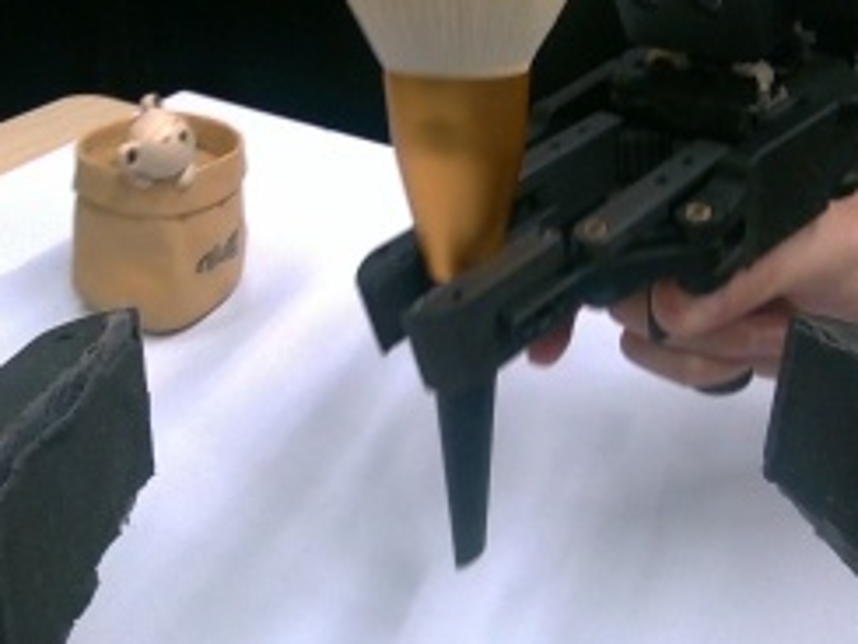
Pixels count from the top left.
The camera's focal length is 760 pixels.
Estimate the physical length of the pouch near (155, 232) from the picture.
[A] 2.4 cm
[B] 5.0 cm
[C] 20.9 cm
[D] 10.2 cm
D
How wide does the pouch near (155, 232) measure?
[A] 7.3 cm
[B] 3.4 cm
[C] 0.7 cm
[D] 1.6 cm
A
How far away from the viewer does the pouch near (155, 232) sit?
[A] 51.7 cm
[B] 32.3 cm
B
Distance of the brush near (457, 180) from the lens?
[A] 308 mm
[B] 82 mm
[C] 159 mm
C
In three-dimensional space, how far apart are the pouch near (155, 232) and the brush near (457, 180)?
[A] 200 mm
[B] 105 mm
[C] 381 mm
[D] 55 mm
A
